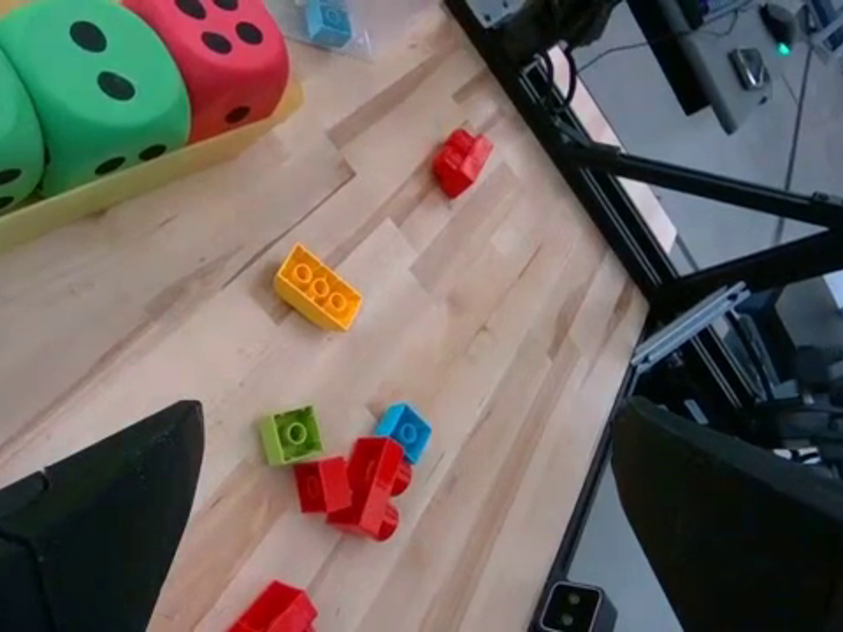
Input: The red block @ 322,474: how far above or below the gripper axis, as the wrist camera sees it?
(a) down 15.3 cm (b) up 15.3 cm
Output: (a)
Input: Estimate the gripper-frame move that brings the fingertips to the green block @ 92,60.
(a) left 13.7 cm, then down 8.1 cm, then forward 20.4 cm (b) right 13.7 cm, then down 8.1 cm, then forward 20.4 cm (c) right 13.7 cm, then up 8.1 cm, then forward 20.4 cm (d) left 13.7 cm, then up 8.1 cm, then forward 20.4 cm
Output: (d)
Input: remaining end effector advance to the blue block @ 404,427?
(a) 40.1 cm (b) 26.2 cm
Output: (b)
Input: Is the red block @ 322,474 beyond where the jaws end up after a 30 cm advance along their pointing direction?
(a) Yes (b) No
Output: (b)
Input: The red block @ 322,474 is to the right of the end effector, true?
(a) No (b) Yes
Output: (a)
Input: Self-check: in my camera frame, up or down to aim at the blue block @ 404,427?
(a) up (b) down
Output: (b)
